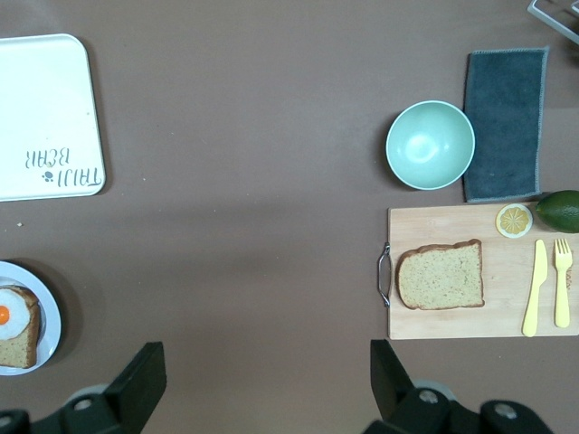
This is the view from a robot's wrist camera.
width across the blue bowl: 13.2 centimeters
